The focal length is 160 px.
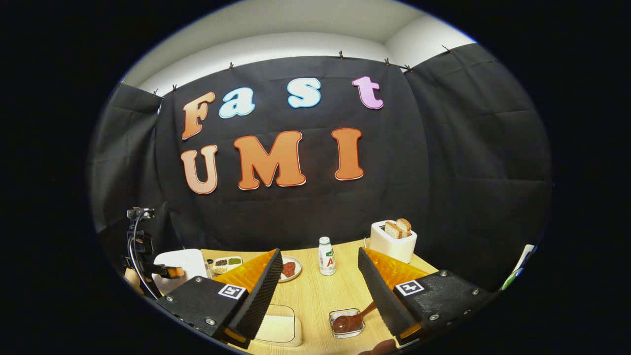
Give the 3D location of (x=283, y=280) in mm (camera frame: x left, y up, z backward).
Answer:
(136, -441, -481)

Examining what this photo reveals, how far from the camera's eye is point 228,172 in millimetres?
768

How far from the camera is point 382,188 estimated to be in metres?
0.879

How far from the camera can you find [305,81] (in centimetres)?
76.2

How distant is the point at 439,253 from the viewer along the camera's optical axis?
2.244ft

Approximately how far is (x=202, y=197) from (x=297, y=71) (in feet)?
3.485

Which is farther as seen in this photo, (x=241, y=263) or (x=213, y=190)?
(x=213, y=190)

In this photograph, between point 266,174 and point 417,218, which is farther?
point 417,218

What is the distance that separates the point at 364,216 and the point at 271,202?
1.775 feet

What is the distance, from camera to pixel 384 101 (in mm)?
824

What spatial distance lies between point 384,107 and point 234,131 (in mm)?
910

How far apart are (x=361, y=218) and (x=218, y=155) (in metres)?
0.934

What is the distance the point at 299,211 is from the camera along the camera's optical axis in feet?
2.746

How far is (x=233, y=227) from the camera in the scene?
0.803 metres

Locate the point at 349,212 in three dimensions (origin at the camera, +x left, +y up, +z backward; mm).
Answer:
(-177, -211, -871)

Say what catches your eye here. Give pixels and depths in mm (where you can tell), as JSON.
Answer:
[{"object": "small clear holder", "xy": [345, 329]}, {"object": "cooker", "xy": [183, 261]}, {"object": "small compartment tray", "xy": [227, 264], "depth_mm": 576}, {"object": "white lidded box", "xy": [278, 330]}]

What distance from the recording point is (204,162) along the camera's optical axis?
2.434 feet

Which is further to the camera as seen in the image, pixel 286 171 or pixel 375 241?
pixel 286 171
